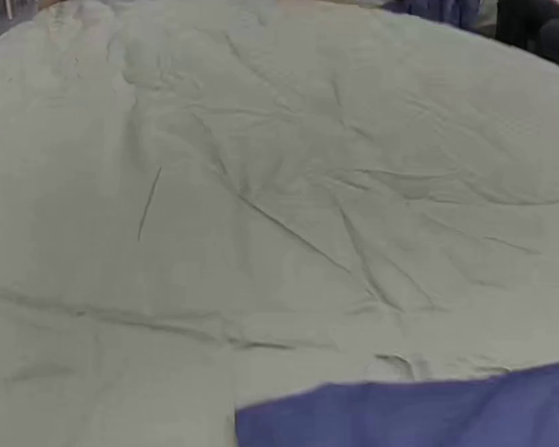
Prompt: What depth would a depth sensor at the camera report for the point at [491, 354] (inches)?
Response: around 7.8 inches

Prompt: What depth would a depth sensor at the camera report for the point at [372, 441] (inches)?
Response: around 6.3 inches

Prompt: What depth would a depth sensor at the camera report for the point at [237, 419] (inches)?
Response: around 6.6 inches

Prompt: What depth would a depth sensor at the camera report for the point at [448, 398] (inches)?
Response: around 6.9 inches

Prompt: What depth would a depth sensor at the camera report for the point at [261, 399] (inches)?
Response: around 7.1 inches

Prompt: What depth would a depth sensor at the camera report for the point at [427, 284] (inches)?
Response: around 9.2 inches

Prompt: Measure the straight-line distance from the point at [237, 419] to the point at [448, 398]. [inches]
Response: around 4.4 inches

